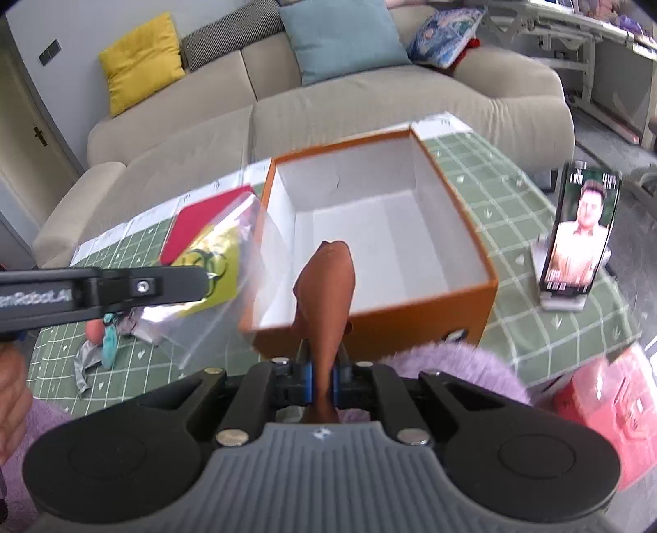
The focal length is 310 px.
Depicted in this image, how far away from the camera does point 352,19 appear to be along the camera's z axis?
0.875 m

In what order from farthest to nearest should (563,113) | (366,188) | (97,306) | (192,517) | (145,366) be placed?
(563,113), (366,188), (145,366), (97,306), (192,517)

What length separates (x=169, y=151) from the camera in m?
0.976

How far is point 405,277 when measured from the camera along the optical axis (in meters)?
0.372

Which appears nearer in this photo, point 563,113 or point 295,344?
point 295,344

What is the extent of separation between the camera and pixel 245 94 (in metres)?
1.118

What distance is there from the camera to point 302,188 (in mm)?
464

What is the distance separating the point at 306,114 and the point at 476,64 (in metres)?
0.616

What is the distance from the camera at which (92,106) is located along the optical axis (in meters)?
1.123

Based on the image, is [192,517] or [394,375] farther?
[394,375]

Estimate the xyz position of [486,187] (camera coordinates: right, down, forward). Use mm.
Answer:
(263, -147, 436)

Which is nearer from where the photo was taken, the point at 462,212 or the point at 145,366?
the point at 462,212

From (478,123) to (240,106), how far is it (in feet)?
3.139

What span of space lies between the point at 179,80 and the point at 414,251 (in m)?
1.321

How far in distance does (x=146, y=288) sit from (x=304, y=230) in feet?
1.159

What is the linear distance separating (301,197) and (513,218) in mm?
329

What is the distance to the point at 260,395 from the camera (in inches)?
2.83

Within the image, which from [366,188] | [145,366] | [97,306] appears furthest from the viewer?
[366,188]

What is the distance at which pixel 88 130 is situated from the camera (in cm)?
121.7

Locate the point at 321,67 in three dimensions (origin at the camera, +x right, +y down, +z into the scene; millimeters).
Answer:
(-12, -781, 954)

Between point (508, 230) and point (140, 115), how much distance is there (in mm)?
1504

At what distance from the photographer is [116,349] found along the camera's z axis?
1.390ft

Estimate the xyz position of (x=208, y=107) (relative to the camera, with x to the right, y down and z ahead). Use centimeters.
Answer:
(-50.5, -74.1, 112.3)
